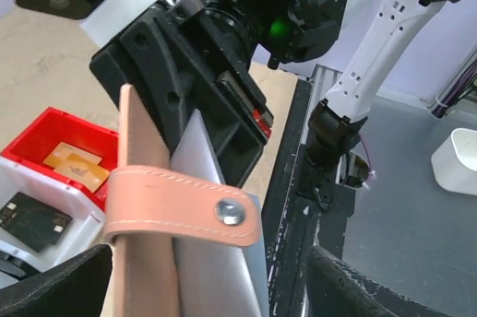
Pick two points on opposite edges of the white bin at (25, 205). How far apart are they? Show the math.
True size ≈ 12.3 cm
Edge pixels: (4, 251), (41, 174)
Size in the image = √((41 - 4)² + (251 - 174)²) = 85 px
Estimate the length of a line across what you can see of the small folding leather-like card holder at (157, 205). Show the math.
True size ≈ 5.0 cm
Edge pixels: (105, 236), (260, 236)
Size in the image = 260 - 105 = 155 px
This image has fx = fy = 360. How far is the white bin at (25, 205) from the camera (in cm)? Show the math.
Distance = focal length · true size / size in the image = 360 · 12.3 / 85 = 52.1 cm
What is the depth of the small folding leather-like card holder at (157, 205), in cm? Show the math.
Distance = focal length · true size / size in the image = 360 · 5.0 / 155 = 11.6 cm
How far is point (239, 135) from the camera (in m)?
0.217
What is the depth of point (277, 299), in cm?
55.3
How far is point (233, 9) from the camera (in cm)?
24.1
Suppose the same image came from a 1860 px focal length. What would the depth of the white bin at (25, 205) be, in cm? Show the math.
Distance = focal length · true size / size in the image = 1860 · 12.3 / 85 = 269.2 cm
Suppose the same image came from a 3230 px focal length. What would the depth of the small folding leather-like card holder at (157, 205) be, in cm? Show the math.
Distance = focal length · true size / size in the image = 3230 · 5.0 / 155 = 104.2 cm
